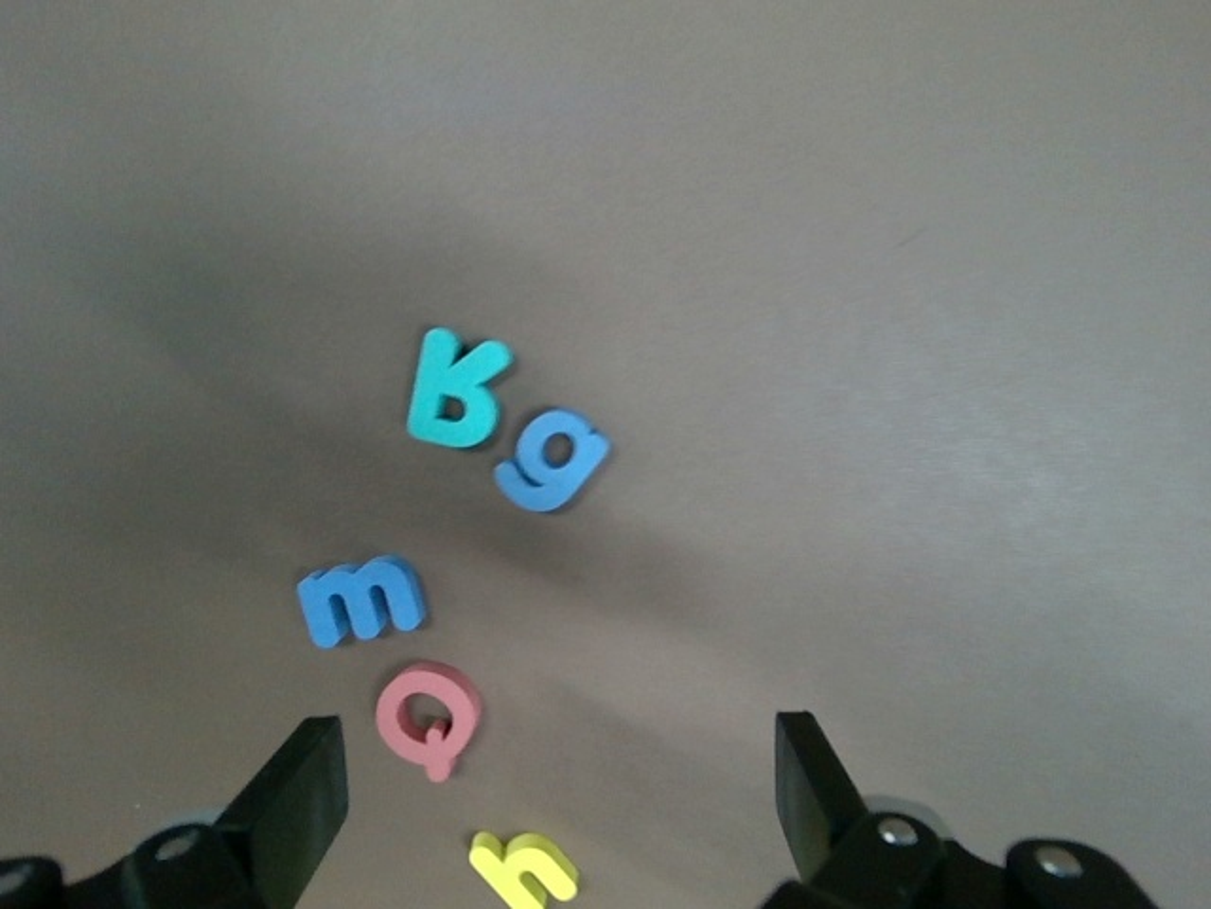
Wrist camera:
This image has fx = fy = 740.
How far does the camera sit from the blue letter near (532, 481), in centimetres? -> 22.7 cm
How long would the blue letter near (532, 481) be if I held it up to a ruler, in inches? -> 1.3 in
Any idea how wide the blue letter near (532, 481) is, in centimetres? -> 2.3 cm
